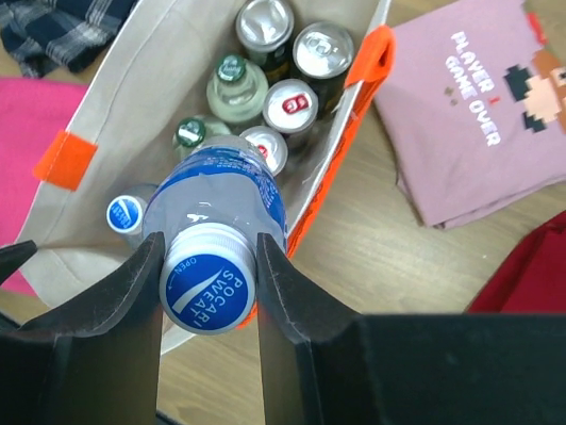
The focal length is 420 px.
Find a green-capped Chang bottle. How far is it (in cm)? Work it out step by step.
Pixel: (238, 84)
Edges: (225, 120), (253, 64)
Span in pixels = √((253 - 225)² + (120 - 64)²) = 63 px
Real span ≈ 6.2 cm
Depth = focal length · real span / span in pixels = 420 · 6.2 / 63 = 41.3 cm
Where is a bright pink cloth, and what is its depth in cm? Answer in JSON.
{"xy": [6, 120], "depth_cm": 54.8}
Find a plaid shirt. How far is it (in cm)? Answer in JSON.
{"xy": [63, 1], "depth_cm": 54.3}
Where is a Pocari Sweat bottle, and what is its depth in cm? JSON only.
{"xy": [219, 198], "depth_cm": 15.2}
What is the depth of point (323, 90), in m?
0.40
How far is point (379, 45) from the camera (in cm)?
26.2
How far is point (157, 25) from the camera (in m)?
0.32
